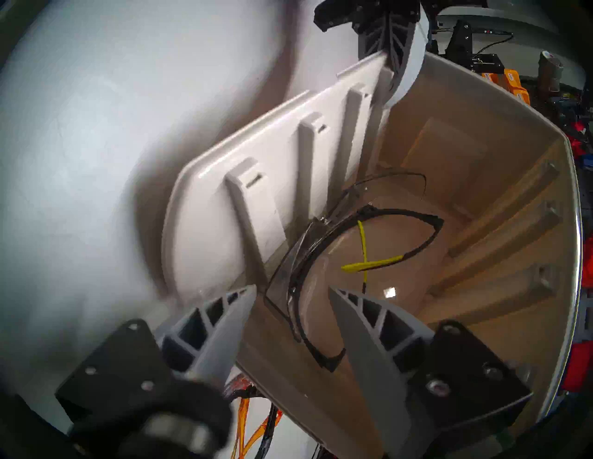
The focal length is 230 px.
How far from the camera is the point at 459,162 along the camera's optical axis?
186 millimetres

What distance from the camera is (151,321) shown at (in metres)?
0.11

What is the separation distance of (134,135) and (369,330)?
0.427 ft

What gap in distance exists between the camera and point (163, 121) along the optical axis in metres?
0.11

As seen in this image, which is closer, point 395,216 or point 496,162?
point 496,162

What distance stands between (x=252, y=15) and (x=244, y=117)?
8.9 centimetres

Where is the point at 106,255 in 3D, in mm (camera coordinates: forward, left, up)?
(88, 81, -12)

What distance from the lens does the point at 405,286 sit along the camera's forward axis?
0.20 m

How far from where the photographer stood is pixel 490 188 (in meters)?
0.18

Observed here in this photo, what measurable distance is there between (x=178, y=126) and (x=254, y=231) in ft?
0.23

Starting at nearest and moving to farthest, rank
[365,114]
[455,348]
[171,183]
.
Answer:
[455,348], [171,183], [365,114]

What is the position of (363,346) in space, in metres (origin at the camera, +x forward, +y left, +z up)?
(0.079, -0.026, -0.044)

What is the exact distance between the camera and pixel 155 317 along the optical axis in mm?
109

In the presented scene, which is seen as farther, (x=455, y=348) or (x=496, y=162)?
(x=496, y=162)

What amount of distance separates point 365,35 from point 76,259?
0.23 meters

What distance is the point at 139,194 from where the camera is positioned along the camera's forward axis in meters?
0.10

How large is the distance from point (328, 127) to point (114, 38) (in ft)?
0.36

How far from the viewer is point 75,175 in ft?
0.24

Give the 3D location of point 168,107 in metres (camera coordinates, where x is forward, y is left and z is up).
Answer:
(0.108, 0.064, 0.063)

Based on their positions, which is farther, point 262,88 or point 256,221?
point 262,88

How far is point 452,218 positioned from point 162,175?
0.848ft

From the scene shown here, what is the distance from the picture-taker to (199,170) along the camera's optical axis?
0.07 meters

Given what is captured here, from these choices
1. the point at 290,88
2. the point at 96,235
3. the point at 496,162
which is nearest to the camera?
the point at 96,235
